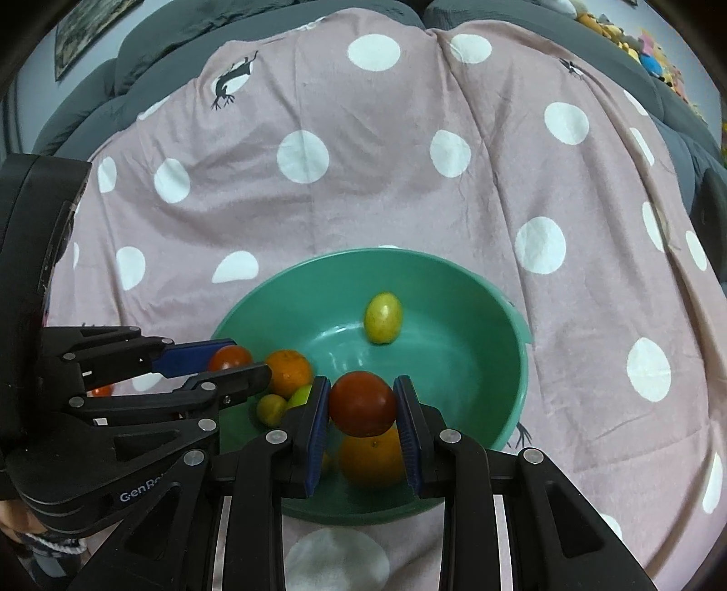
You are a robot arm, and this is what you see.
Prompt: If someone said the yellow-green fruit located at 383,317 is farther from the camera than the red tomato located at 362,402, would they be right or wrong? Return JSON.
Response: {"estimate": "right"}

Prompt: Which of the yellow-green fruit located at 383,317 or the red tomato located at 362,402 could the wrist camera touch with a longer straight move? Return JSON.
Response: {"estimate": "the yellow-green fruit"}

